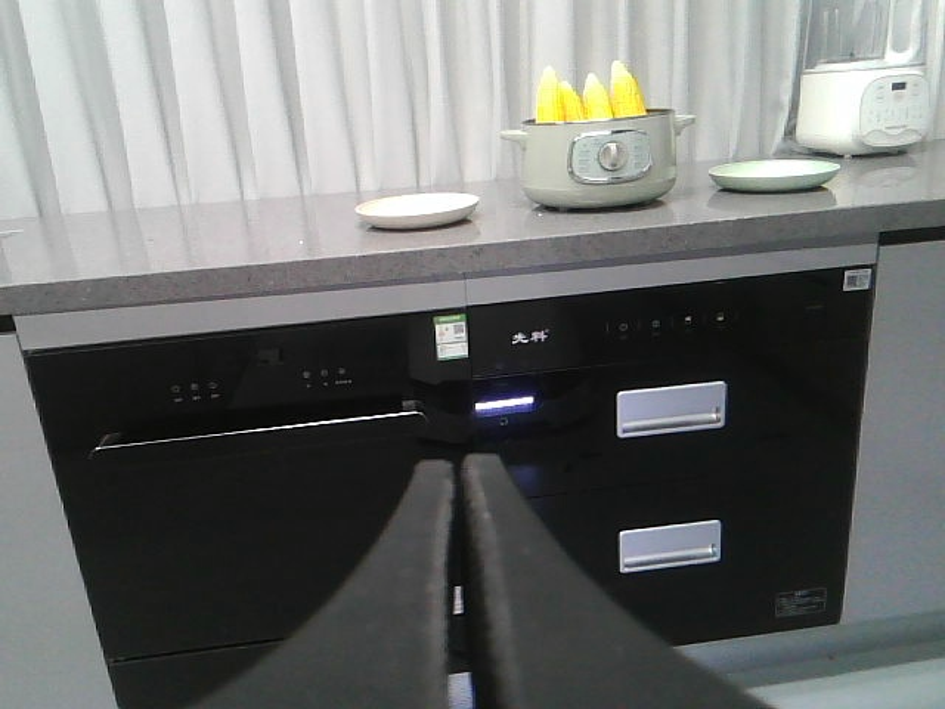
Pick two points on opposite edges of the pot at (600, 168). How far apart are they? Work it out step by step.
True span ≈ 12.1 cm
Endpoints: (597, 120), (604, 205)
Span in the image = sqrt((604 - 597)^2 + (205 - 120)^2) = 85 px
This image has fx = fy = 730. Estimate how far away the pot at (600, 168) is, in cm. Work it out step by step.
Distance from the camera = focal length * true span / span in the image = 730 * 12.1 / 85 = 103.9 cm
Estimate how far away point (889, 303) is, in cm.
105.1
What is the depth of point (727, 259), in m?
1.009
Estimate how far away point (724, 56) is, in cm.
154.0
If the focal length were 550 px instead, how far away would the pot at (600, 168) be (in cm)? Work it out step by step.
Distance from the camera = focal length * true span / span in the image = 550 * 12.1 / 85 = 78.3 cm
